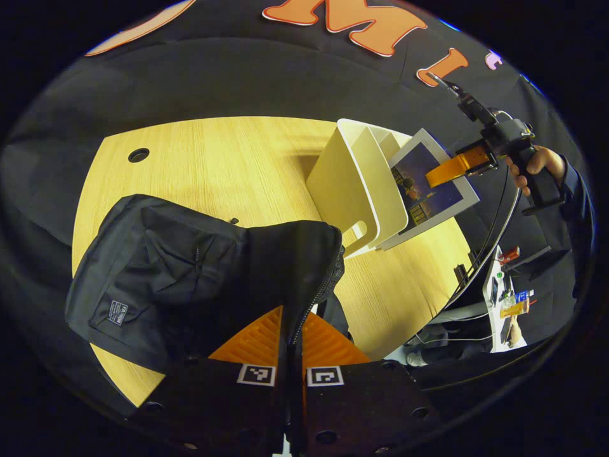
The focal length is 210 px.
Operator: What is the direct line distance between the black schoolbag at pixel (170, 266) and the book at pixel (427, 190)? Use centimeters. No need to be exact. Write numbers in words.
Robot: forty-four centimetres
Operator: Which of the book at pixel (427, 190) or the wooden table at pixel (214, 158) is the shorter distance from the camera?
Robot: the book
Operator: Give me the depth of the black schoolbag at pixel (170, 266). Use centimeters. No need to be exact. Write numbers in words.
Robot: twenty-five centimetres
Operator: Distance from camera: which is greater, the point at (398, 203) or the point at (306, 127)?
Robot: the point at (306, 127)
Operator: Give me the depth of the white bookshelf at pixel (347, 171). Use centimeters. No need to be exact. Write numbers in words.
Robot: thirty-two centimetres
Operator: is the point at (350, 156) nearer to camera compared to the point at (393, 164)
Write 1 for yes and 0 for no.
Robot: 1
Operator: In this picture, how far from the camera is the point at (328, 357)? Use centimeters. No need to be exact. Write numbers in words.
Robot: eight centimetres
